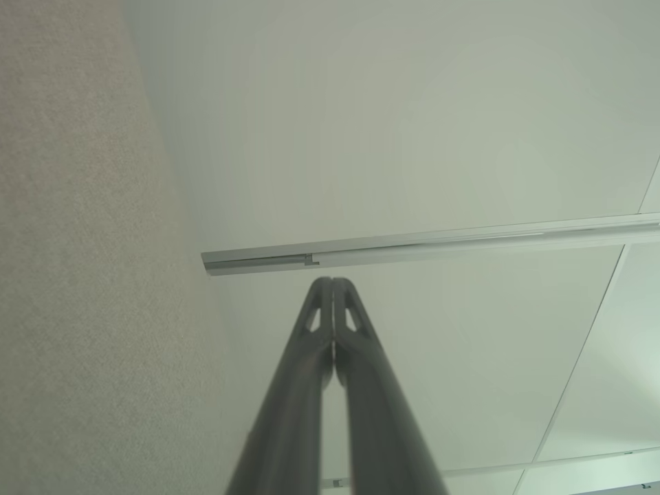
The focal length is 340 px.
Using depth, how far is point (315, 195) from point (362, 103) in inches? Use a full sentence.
The direct distance between point (315, 195) and point (362, 103) works out to 7.4 inches.
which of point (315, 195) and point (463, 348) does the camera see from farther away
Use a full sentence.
Between point (463, 348) and point (315, 195), the one that lies farther from the camera is point (463, 348).
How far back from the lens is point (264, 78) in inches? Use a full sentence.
Point (264, 78) is at a depth of 21.3 inches.
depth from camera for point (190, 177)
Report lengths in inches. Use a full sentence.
Point (190, 177) sits 24.8 inches from the camera.
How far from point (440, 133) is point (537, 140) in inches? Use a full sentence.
Taking depth into account, point (537, 140) and point (440, 133) are 6.9 inches apart.
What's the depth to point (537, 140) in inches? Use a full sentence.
The camera is separated from point (537, 140) by 22.9 inches.
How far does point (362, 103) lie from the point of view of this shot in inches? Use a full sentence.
From where the picture was taken, point (362, 103) is about 22.0 inches away.
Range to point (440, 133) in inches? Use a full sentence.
The photo places point (440, 133) at a depth of 22.8 inches.
